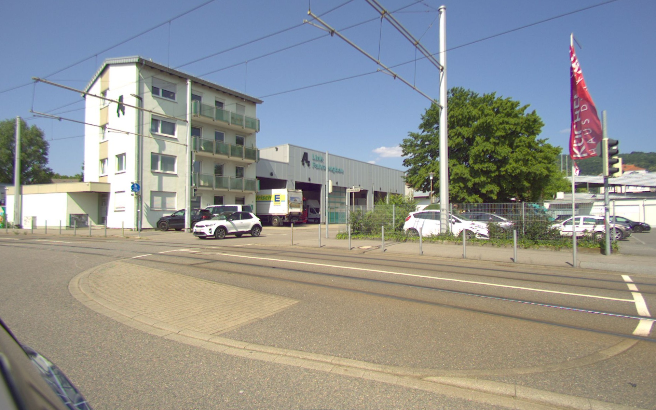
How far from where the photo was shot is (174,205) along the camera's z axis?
86.6 feet

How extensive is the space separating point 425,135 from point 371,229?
15557mm

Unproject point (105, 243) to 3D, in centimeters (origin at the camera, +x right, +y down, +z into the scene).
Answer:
(-1067, 186, 1669)

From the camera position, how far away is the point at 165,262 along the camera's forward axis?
9642 mm

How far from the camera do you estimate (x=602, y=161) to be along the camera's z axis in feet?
33.5

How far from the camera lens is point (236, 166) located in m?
31.1

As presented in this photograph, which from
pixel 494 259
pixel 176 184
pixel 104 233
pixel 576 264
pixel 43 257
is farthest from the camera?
pixel 176 184

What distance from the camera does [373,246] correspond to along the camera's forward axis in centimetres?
1408

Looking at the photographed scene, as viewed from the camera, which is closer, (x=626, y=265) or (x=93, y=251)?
(x=626, y=265)

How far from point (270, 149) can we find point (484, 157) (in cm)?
2221

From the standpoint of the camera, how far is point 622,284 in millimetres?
6889

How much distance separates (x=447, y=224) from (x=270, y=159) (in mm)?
27431

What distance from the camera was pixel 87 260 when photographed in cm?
996

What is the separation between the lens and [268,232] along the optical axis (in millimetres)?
26883

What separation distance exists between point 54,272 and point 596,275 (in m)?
12.7

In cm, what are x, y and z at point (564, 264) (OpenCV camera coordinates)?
(659, 161, 929)

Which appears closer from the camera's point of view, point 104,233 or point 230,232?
point 230,232

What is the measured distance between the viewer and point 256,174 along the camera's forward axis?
33.2 m

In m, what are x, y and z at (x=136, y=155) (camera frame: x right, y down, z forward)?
(-13.26, -3.29, 24.18)

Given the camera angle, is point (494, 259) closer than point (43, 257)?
Yes

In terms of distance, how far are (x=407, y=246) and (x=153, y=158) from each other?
67.4ft

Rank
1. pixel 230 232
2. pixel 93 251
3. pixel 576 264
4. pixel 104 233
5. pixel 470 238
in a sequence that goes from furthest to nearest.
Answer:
pixel 104 233 → pixel 230 232 → pixel 470 238 → pixel 93 251 → pixel 576 264

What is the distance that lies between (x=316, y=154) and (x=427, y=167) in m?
15.1
